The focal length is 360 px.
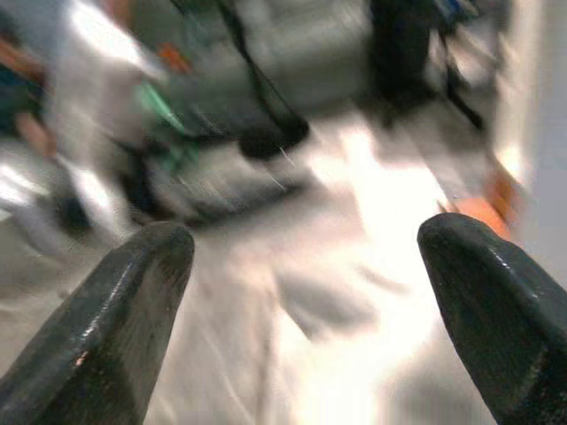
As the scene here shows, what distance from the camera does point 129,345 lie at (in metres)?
0.065

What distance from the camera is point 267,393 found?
2.797ft

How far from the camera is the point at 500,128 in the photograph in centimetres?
87.1

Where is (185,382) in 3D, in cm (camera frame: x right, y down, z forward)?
(-25.4, 46.0, 93.2)

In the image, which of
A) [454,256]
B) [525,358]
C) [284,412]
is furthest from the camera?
[284,412]

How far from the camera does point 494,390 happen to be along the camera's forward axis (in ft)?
0.232

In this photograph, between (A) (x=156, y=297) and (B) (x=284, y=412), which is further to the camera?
(B) (x=284, y=412)

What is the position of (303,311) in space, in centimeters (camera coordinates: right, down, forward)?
(5.9, 28.9, 98.9)

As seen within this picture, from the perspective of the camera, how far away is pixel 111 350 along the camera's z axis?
0.196 ft

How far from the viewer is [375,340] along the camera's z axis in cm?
86.9

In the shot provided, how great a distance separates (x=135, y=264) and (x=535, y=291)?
0.247 ft

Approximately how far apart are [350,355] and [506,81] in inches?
30.95

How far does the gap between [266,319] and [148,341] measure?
3.206 feet

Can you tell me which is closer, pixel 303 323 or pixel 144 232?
pixel 144 232

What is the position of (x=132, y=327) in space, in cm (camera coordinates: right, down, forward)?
(-2.8, 2.2, 6.6)

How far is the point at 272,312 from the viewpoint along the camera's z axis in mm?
1019

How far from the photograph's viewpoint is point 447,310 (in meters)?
0.088

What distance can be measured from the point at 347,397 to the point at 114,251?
85.8 centimetres

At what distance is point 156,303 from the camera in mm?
76

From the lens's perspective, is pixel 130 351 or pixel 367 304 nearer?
pixel 130 351

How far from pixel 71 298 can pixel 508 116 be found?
1.021 meters

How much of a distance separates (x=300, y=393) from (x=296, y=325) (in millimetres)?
176

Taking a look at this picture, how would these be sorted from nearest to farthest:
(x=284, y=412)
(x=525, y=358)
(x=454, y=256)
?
(x=525, y=358)
(x=454, y=256)
(x=284, y=412)
